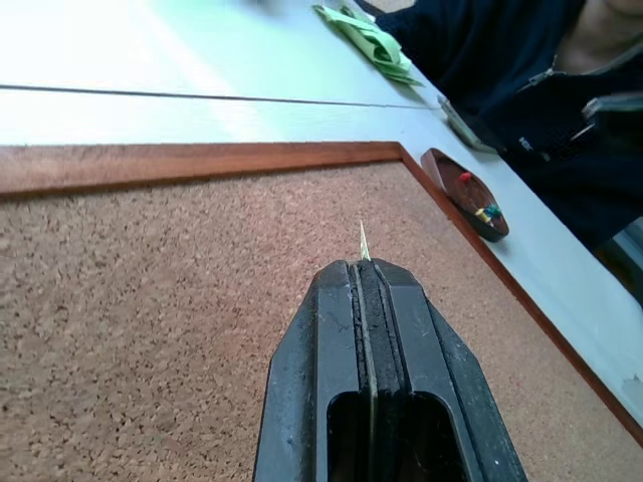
the reddish-brown tray at (467, 192) depth (from camera) - 36.4 cm.
camera-nearest of point (280, 172) and point (242, 19) - Point (280, 172).
farther of point (326, 27) and point (20, 278) - Point (326, 27).
point (177, 262) camera distance - 13.4 cm.
point (244, 16) camera distance - 35.2 cm.
true distance the reddish-brown tray at (467, 192) to point (177, 262) - 30.0 cm.
point (7, 222) camera depth - 10.8 cm.
